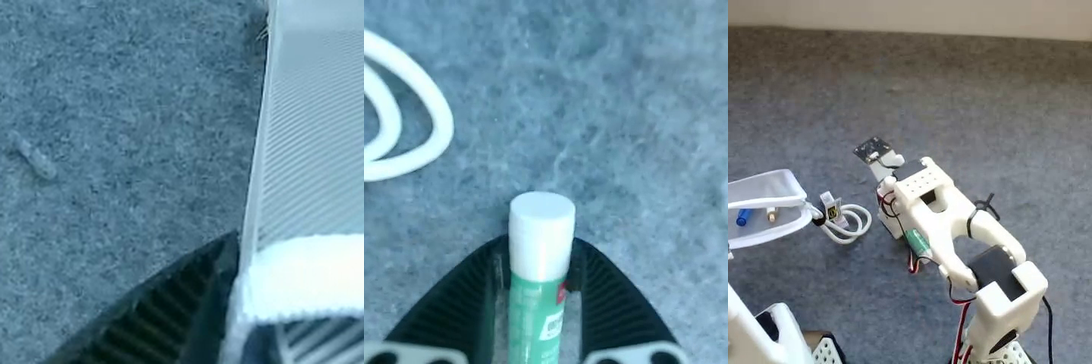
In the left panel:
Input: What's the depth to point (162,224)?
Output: 27.9 cm
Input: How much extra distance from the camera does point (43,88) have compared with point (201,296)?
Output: 18.2 cm
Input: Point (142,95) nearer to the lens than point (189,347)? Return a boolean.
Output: false
